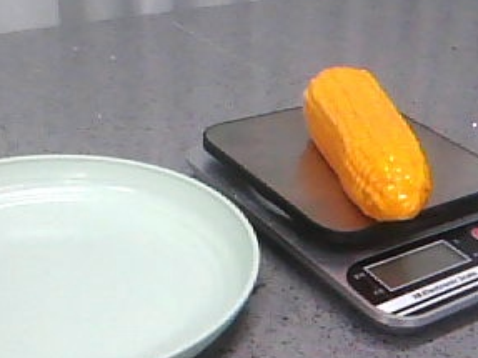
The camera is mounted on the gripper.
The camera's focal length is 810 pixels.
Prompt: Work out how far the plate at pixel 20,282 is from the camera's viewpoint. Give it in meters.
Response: Roughly 0.395 meters from the viewpoint.

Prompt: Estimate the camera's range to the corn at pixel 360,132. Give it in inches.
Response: I'd estimate 16.6 inches.

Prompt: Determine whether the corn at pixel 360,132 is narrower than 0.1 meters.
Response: yep

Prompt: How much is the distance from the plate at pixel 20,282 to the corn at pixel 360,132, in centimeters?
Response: I get 18.4 centimeters.

